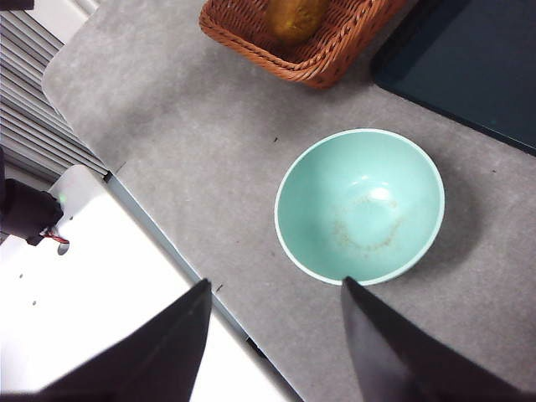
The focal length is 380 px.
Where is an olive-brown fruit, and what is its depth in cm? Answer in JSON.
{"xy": [295, 18], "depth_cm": 38.0}
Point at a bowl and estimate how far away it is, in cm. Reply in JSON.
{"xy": [360, 206], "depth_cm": 32.2}
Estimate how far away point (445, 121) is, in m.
0.320
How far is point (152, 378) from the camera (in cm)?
7.8
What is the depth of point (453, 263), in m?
0.277
